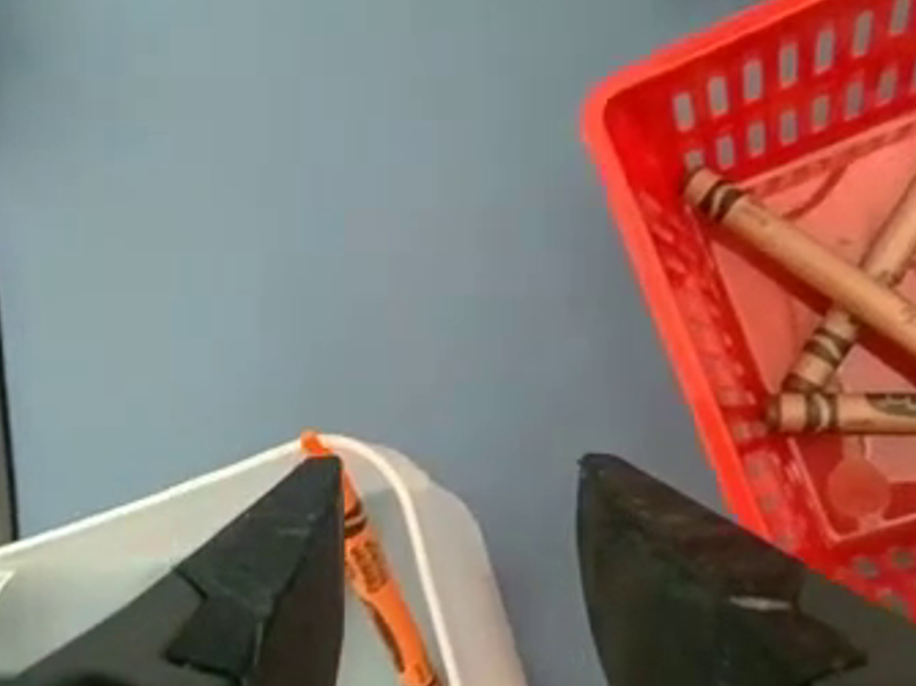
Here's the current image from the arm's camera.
**Question:** Does the red tray located at (799, 449) lie on the left-hand or right-hand side of the gripper? Reply in plain English.
**Answer:** Relative to the end effector, the red tray located at (799, 449) falls on the right.

**Question:** Would the gripper still be short of the orange crayon located at (386, 602) after advancing 0.1m in the direction it points? True or false?
**Answer:** false

**Question:** In this picture, how far from the camera is the red tray located at (799, 449)? Reply in plain English.
**Answer:** In this image, the depth of the red tray located at (799, 449) is roughly 0.198m.

**Question:** Where does the orange crayon located at (386, 602) sit laterally compared with the fingertips? Reply in plain English.
**Answer:** The horizontal offset in the image from the tool tip to the orange crayon located at (386, 602) is 0.010m to the left.

